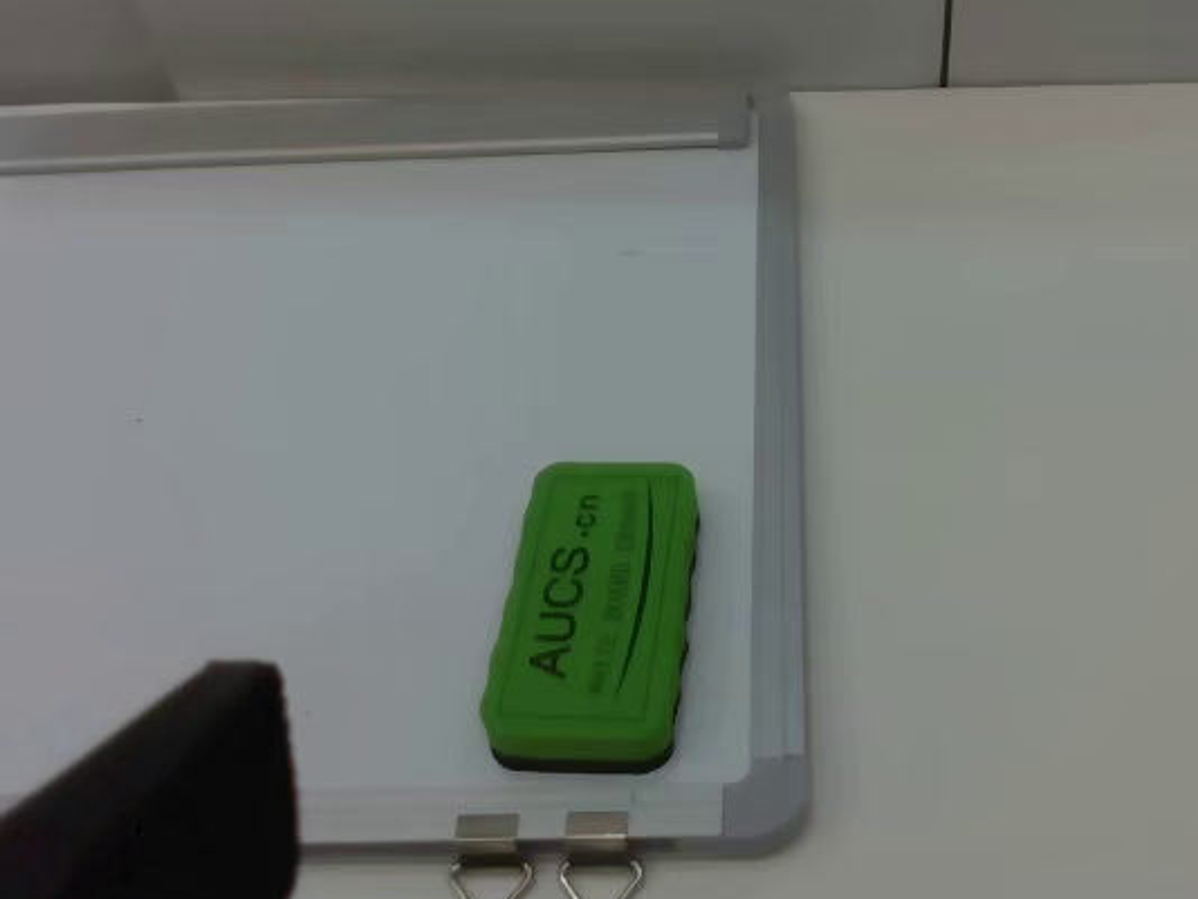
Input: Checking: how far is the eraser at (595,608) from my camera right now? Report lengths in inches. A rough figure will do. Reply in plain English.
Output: Relative to the camera, the eraser at (595,608) sits at a depth of 17 in.
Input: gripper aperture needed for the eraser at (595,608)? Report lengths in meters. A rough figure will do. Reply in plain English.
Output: The eraser at (595,608) is approximately 0.06 m in width.
